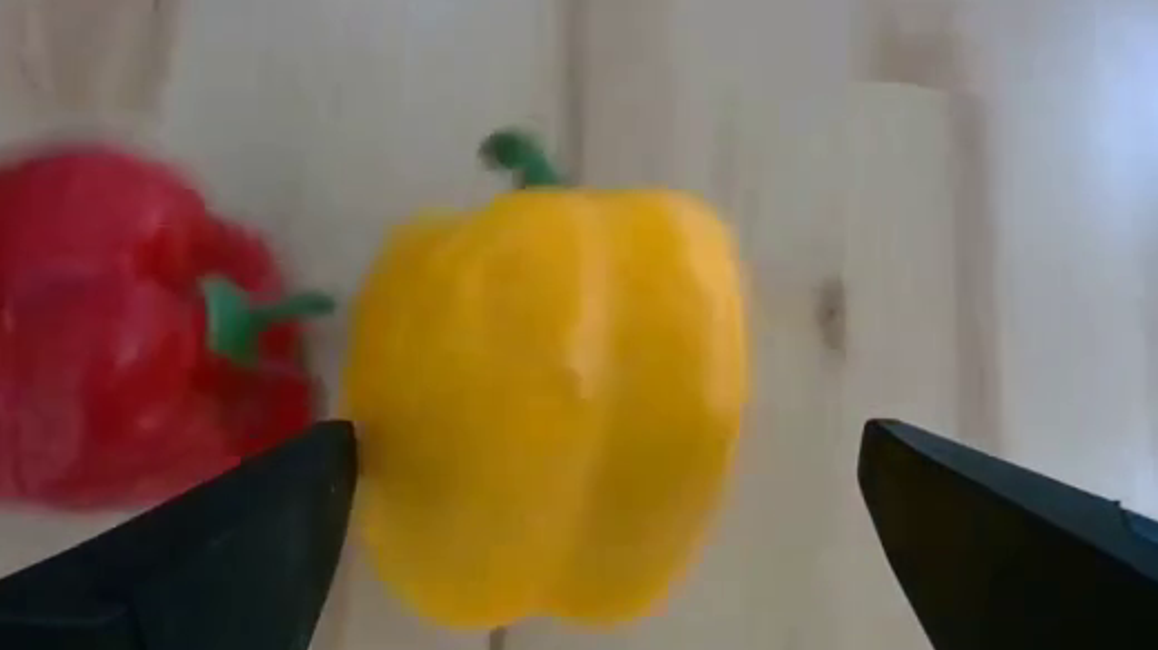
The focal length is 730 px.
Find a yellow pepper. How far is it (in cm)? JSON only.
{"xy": [548, 430], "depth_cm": 10.4}
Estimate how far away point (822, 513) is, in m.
0.180
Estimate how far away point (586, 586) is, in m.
0.115
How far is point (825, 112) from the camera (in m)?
0.198
